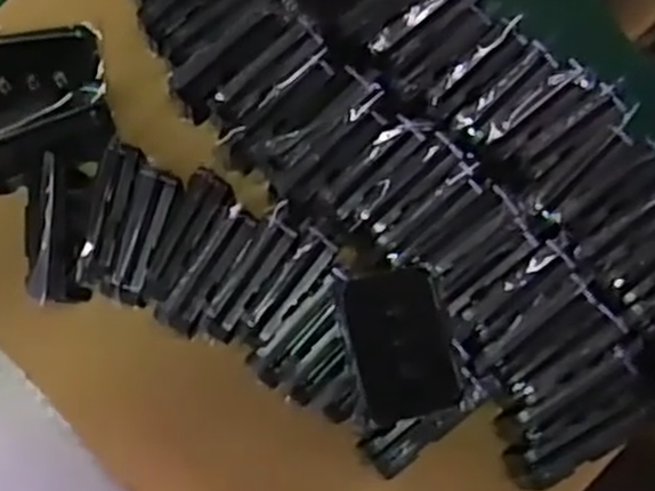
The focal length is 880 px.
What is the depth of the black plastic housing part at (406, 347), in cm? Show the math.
Opposite edges: (380, 271), (419, 417)
Physical size ≈ 8.9 cm
Size in the image = √((419 - 380)² + (417 - 271)²) = 151 px
Distance from the camera = focal length · physical size / size in the image = 880 · 8.9 / 151 = 51.9 cm
